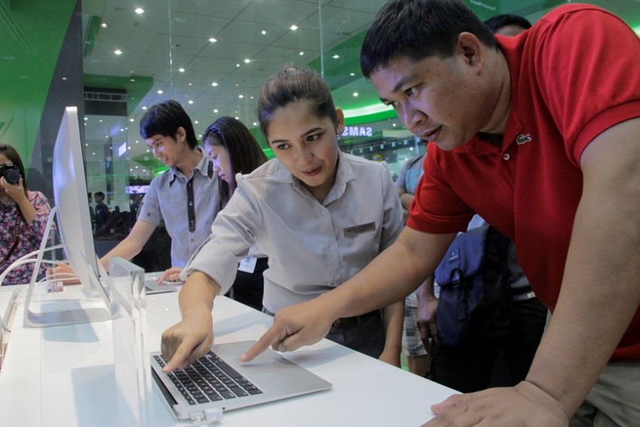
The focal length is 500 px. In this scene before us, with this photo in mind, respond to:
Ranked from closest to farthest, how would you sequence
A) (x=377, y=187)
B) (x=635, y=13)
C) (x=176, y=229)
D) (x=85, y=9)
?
(x=377, y=187) → (x=176, y=229) → (x=635, y=13) → (x=85, y=9)

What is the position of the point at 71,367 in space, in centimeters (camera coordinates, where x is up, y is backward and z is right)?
(-30, -98, -49)

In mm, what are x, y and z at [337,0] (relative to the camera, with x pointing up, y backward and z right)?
(1927, -4520, 160)

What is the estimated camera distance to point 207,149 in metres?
2.40

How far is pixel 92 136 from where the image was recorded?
426 cm

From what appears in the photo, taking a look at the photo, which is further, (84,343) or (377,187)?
(377,187)

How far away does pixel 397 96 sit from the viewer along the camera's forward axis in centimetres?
84

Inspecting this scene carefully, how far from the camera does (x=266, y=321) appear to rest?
1277 millimetres

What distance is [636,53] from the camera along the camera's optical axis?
638 mm

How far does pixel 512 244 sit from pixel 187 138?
165 cm

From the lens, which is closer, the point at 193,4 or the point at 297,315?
the point at 297,315

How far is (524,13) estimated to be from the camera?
3.46 metres

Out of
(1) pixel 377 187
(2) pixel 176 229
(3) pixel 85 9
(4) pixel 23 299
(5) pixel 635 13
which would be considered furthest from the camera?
(3) pixel 85 9

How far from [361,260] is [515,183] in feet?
1.83

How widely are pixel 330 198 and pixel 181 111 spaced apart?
140 cm

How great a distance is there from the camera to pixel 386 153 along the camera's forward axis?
4527mm

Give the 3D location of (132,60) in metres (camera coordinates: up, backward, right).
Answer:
(1.36, -4.45, -1.67)

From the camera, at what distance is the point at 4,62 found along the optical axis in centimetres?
414

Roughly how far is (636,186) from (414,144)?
12.4 feet

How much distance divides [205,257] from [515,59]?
31.0 inches

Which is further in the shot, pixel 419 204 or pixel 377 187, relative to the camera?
pixel 377 187

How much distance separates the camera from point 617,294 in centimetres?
58

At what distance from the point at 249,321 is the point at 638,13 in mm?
3120
